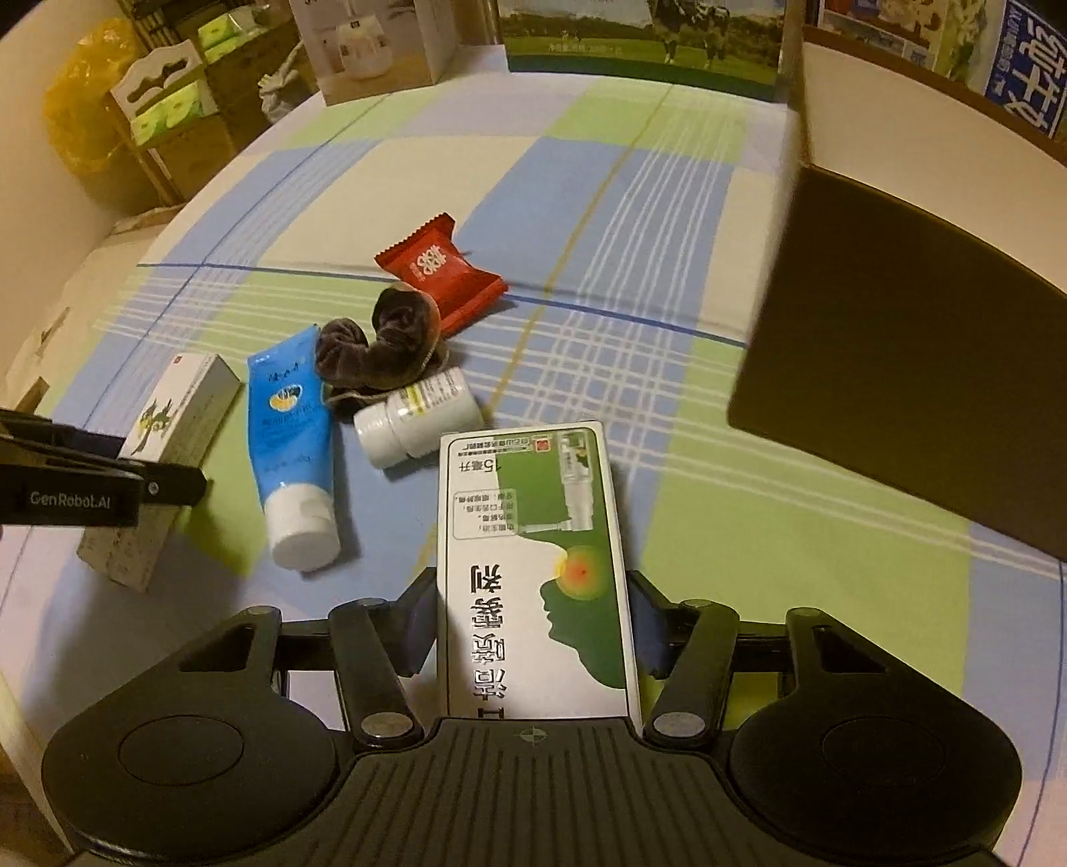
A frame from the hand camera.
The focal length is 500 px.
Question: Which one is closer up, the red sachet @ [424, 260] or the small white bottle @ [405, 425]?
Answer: Looks like the small white bottle.

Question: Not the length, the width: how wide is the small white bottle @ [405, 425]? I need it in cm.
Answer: Probably around 2.7 centimeters.

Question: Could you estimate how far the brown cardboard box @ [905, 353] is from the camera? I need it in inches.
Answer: I'd say 4.6 inches.

